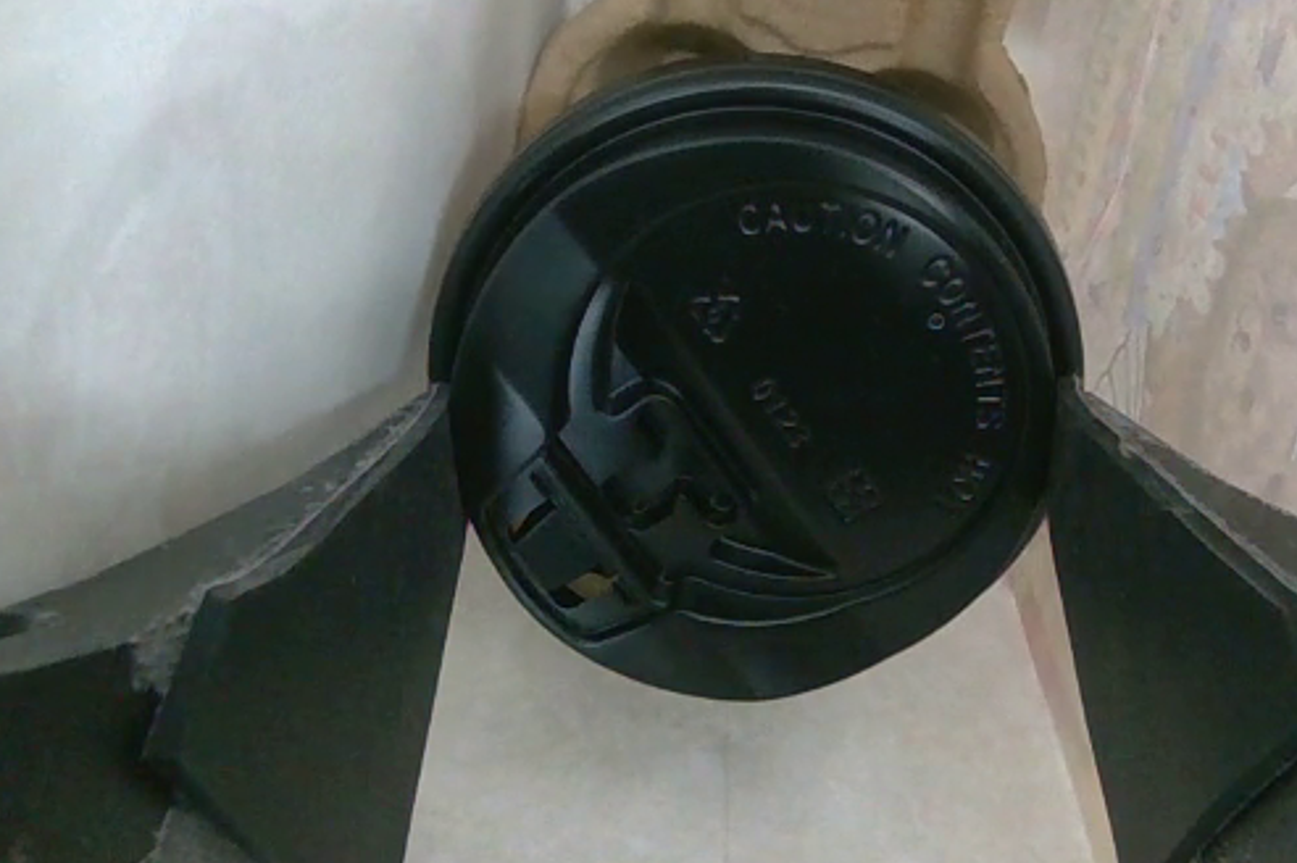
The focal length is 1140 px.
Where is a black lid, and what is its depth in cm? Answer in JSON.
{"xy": [756, 322], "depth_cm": 13.9}
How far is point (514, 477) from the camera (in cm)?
14.3
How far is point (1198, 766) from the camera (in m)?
0.095
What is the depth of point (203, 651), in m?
0.076
